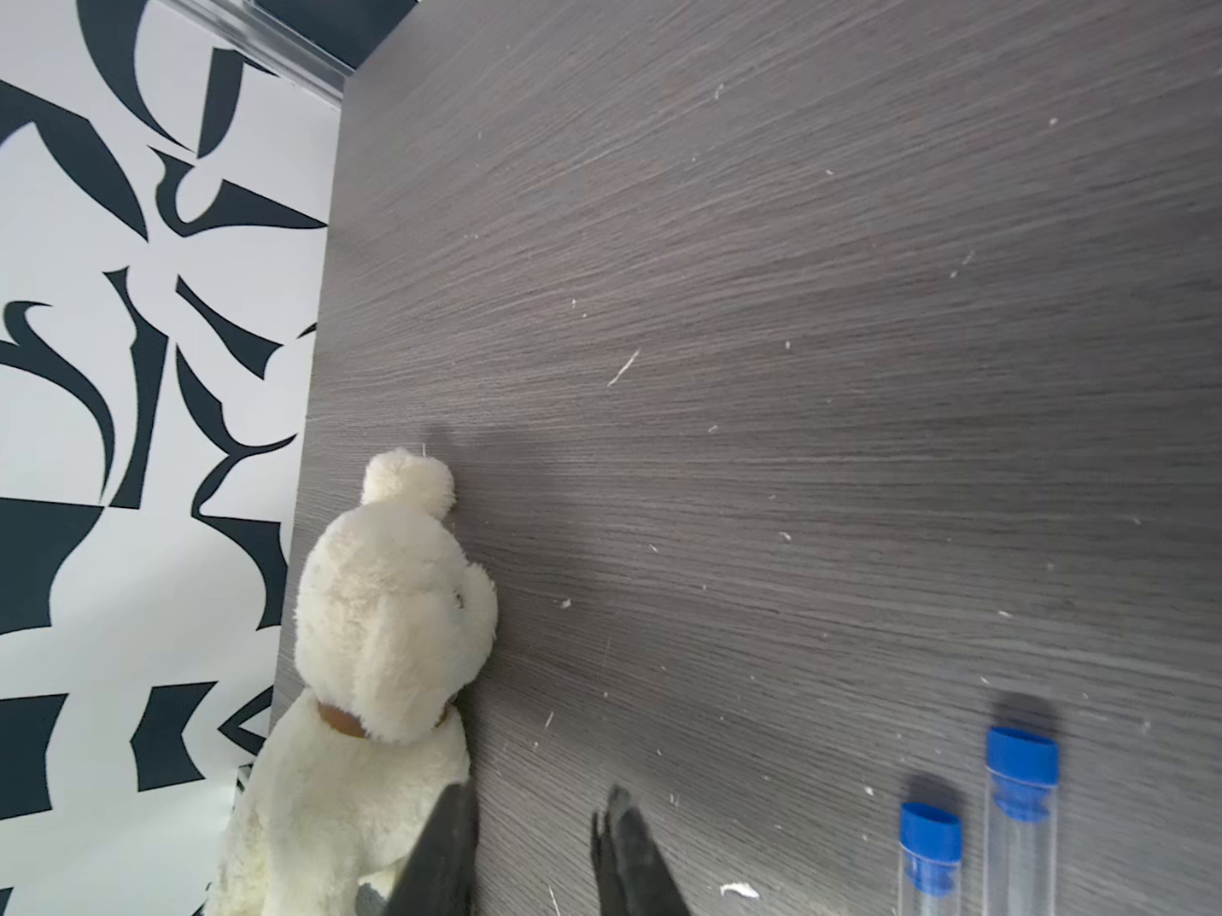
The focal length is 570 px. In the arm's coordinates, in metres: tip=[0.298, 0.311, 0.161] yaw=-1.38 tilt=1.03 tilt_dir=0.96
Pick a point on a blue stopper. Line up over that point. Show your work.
Blue stopper: pixel (1024, 756)
Spot straight below the gripper: (557, 813)
Error right in the picture ≈ 0.037 m
Error up in the picture ≈ -0.004 m
Picture right, in the arm's axes = (cos(yaw), sin(yaw)) = (cos(-1.38), sin(-1.38)) = (0.190, -0.982)
Picture up, in the arm's axes = (-sin(yaw), cos(yaw)) = (0.982, 0.190)
Move = error right × picture right + error up × picture up = 0.037 × (0.190, -0.982) + (-0.004) × (0.982, 0.190) = (0.003, -0.037) m
New position = tip + move = (0.298, 0.311) + (0.003, -0.037) = (0.301, 0.274) m
Length of the move = √(0.003² + (-0.037)²) = 0.037 m
Lined up before the move (within 0.02 m)? 0.037 ≥ 0.02, so no
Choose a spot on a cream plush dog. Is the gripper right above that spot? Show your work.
Cream plush dog: pixel (364, 753)
Spot straight below the gripper: (557, 813)
Error right in the picture ≈ -0.218 m
Error up in the picture ≈ -0.036 m, ignoring height (the point only appears above the landing spot because of the viewpoint)
Picture right, in the arm's axes = (cos(yaw), sin(yaw)) = (cos(-1.38), sin(-1.38)) = (0.190, -0.982)
Picture up, in the arm's axes = (-sin(yaw), cos(yaw)) = (0.982, 0.190)
Move = error right × picture right + error up × picture up = -0.218 × (0.190, -0.982) + (-0.036) × (0.982, 0.190) = (-0.077, 0.207) m
New position = tip + move = (0.298, 0.311) + (-0.077, 0.207) = (0.221, 0.518) m
Length of the move = √((-0.077)² + 0.207²) = 0.221 m
Lined up (within 0.02 m)? 0.221 ≥ 0.02, so no
